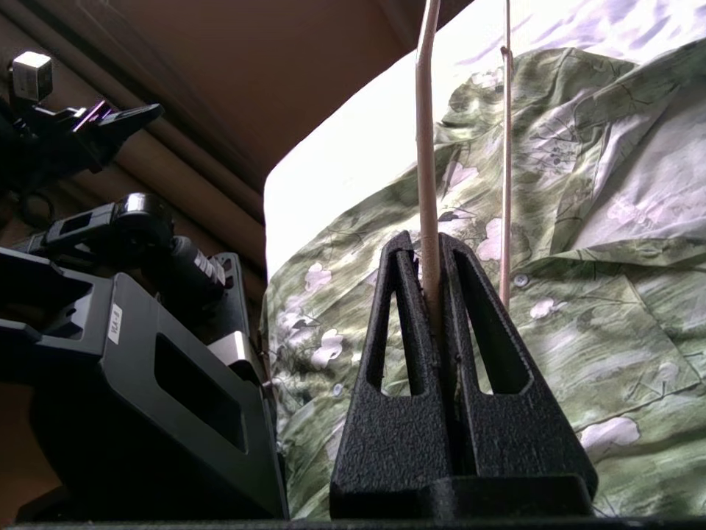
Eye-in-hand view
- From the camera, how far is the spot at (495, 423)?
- 7.3cm
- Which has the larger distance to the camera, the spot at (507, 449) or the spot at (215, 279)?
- The spot at (215, 279)
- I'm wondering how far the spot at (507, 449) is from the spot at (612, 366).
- 30.4cm
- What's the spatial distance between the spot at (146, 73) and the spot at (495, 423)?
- 146.2cm
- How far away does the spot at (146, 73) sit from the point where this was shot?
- 130.6cm
